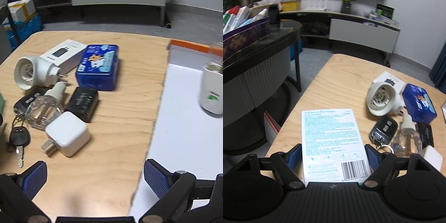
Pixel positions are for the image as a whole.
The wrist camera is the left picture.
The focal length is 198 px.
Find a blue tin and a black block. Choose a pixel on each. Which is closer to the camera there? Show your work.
Blue tin: pixel (97, 67), depth ≈ 28.3 cm
Black block: pixel (81, 102), depth ≈ 25.5 cm
Compare the depths: 25.5 < 28.3
Closer to the camera: black block
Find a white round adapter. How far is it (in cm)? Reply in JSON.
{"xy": [33, 72], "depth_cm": 27.6}
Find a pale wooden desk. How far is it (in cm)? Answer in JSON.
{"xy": [115, 121], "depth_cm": 25.6}
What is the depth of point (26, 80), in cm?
29.8
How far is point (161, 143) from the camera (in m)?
0.23
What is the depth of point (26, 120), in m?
0.26
